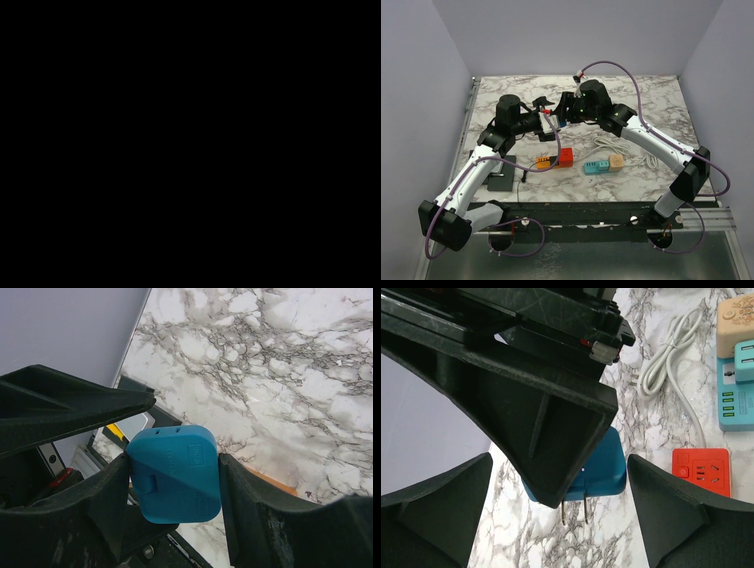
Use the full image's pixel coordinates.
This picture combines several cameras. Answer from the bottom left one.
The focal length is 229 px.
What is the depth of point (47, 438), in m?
0.10
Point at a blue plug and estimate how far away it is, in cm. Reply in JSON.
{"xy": [175, 474], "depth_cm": 13.7}
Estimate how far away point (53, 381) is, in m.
0.13
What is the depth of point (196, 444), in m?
0.13
